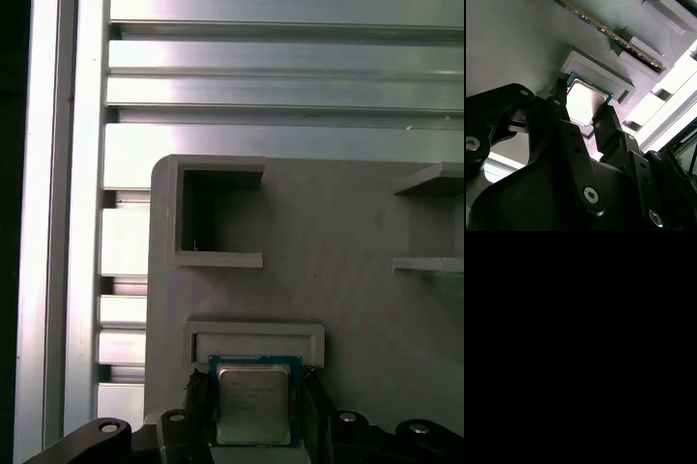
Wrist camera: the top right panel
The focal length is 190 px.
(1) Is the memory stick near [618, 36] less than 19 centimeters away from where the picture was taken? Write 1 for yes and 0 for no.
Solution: 1
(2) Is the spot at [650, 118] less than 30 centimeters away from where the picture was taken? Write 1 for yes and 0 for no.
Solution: 1
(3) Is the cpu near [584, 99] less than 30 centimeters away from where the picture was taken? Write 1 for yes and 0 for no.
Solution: 1
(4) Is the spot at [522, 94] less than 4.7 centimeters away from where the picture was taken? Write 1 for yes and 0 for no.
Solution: 0
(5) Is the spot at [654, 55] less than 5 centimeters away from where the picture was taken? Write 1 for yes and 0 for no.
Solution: 0
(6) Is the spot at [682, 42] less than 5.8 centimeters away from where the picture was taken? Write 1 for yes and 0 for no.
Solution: 0
